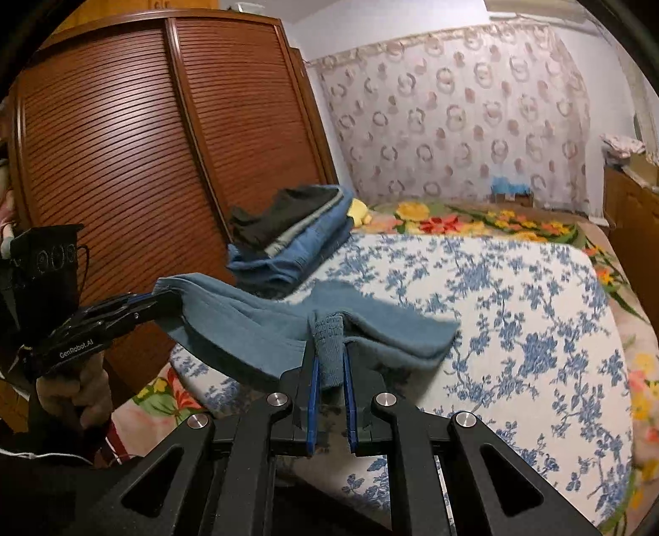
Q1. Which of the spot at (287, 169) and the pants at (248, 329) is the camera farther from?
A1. The spot at (287, 169)

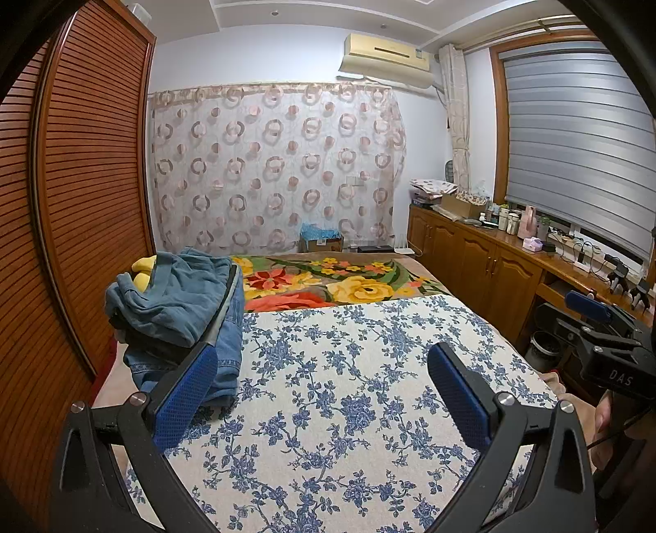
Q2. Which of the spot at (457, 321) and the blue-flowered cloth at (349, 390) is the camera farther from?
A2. The spot at (457, 321)

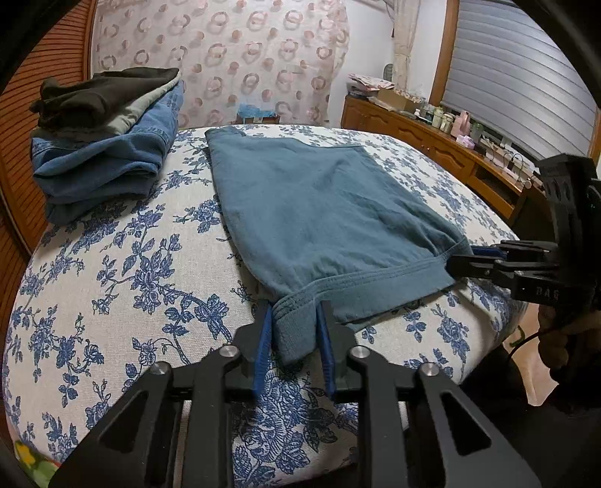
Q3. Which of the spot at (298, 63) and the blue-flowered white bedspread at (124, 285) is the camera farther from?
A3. The spot at (298, 63)

